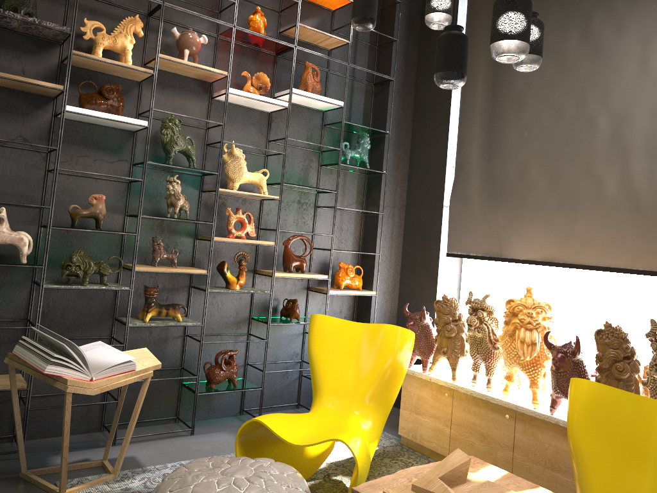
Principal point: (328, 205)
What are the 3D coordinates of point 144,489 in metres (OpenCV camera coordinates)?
(-0.93, 1.43, 2.86)

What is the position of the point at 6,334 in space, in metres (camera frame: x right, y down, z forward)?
(-1.88, 0.75, 3.31)

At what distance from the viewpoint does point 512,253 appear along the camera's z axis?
401 cm

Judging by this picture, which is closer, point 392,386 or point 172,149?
point 392,386

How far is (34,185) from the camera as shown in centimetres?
340

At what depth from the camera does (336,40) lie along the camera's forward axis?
4456 millimetres

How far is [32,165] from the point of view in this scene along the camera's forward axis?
3391 mm

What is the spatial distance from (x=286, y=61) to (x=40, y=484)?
319cm

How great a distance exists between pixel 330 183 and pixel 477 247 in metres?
1.28

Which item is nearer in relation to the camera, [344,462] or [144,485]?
[144,485]

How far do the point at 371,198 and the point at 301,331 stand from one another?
1261mm

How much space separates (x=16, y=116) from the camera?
11.0 feet

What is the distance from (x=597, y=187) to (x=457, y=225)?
44.9 inches

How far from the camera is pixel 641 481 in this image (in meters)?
1.96

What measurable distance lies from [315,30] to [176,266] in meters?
2.02

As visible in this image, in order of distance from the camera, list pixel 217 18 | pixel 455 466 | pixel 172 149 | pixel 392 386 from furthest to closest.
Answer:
1. pixel 217 18
2. pixel 172 149
3. pixel 392 386
4. pixel 455 466

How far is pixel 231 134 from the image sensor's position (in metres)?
4.16

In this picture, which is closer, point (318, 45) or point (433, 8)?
point (433, 8)

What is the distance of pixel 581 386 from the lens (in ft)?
7.12

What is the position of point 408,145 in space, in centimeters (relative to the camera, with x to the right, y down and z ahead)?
(70, -52, 496)

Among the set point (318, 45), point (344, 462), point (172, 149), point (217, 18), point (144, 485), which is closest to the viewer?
point (144, 485)

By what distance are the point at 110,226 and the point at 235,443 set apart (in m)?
1.64

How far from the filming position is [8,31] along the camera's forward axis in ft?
10.9
